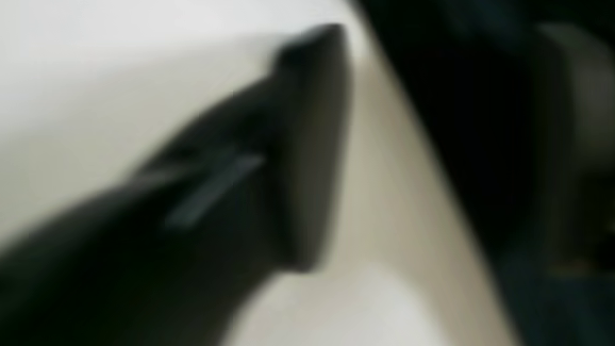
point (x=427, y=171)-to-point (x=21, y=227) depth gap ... 2 cm.
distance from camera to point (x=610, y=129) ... 8 cm.
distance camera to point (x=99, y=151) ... 13 cm.
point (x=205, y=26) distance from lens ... 12 cm.
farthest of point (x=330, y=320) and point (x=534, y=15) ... Point (x=330, y=320).
